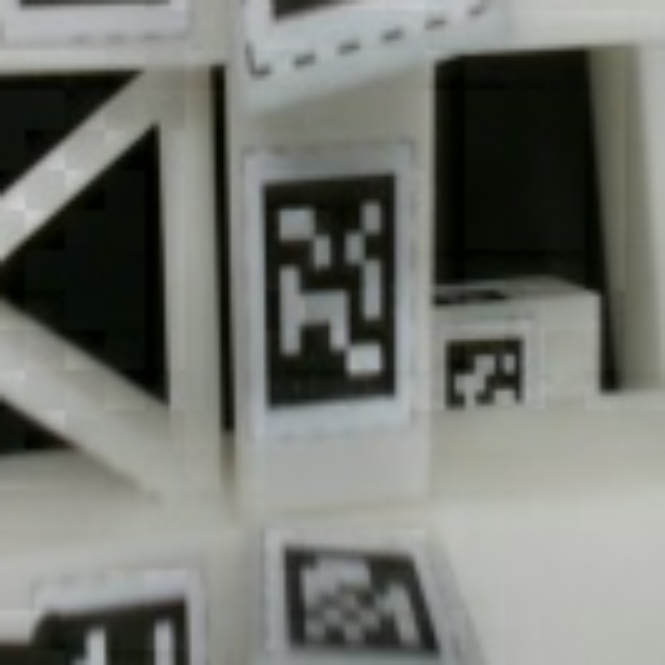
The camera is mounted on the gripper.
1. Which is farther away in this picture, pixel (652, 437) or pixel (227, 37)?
pixel (652, 437)
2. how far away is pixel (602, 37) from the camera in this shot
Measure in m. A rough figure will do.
0.12
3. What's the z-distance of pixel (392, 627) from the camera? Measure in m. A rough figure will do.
0.11
